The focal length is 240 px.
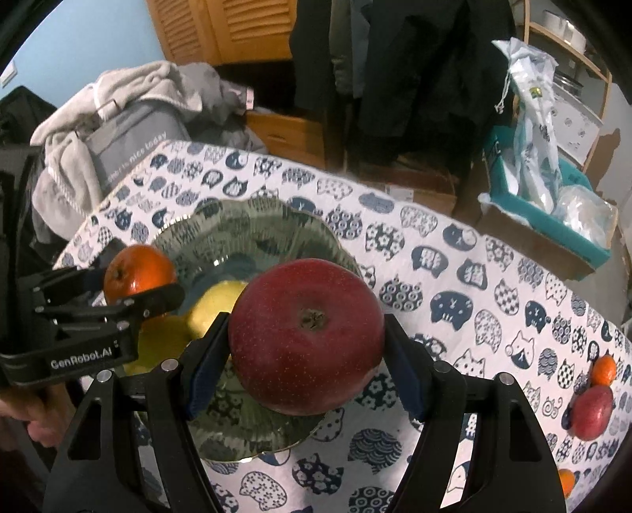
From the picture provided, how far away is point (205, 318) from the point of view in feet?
0.566

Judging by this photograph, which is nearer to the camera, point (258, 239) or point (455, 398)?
point (455, 398)

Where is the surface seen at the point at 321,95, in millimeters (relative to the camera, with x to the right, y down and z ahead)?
(35, -360, 463)

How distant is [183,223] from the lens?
10.23 inches

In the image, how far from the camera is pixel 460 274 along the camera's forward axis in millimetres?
198

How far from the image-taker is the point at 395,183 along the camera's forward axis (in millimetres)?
604

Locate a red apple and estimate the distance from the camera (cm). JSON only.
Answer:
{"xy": [306, 336], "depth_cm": 8.6}

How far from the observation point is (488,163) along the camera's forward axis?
36.1cm

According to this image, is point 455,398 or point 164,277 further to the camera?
point 164,277

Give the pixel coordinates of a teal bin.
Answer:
[543, 217]

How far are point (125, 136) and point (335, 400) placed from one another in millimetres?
544

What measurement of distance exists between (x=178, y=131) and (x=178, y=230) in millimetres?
334

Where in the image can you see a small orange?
(603,370)

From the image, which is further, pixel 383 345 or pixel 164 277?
pixel 164 277

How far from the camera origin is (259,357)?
0.281ft

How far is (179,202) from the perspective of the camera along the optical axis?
1.030ft

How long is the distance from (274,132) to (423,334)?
2.609ft

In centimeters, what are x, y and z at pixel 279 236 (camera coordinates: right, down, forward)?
(-2.9, -2.1, 26.7)

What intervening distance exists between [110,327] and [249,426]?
0.487ft

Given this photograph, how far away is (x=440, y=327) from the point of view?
0.581 feet
